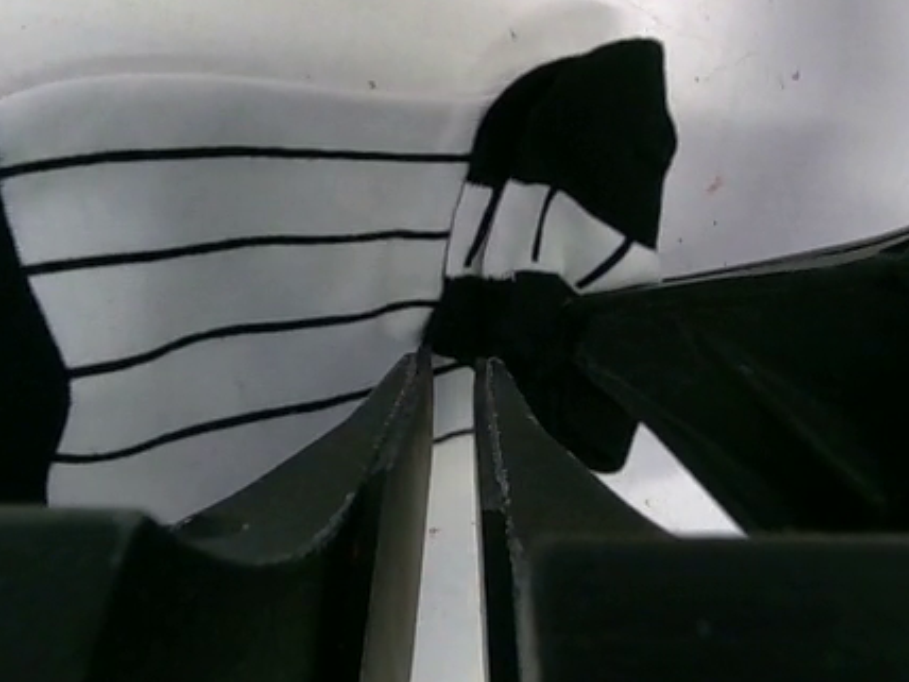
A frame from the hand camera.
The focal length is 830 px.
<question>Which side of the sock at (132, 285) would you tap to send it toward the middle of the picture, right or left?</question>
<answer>left</answer>
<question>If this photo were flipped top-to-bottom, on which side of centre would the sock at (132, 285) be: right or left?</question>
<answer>left</answer>
